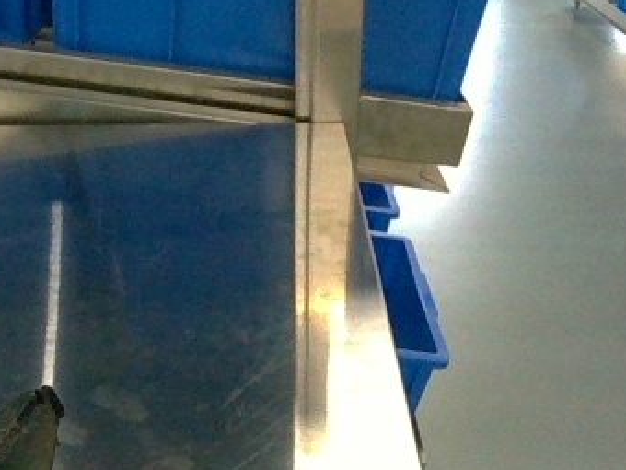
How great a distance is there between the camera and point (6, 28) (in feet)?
2.727

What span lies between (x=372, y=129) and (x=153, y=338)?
1.468 ft

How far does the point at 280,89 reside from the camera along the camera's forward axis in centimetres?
78.9

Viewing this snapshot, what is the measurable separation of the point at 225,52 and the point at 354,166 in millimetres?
225

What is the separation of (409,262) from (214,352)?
87.4 centimetres

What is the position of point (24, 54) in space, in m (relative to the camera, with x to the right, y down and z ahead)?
(-0.301, -0.188, 0.758)

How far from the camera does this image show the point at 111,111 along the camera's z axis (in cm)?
75.5

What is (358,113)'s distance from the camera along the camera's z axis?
74.9 cm

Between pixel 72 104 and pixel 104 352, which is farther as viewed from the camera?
pixel 72 104

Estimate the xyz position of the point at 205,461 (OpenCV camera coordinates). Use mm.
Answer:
(-54, 113, 362)

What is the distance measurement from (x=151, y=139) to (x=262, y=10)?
187 millimetres

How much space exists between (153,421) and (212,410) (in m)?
0.032

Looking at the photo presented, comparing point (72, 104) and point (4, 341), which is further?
point (72, 104)

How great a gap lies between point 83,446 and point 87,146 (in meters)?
0.392

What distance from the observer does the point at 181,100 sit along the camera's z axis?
0.786 metres

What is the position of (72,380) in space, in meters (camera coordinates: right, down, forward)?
(-0.137, 0.083, 0.412)

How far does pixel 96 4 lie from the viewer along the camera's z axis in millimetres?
771

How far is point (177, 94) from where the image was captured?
78.4 cm

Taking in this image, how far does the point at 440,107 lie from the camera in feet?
2.667

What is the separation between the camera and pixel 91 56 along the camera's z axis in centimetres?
77.2
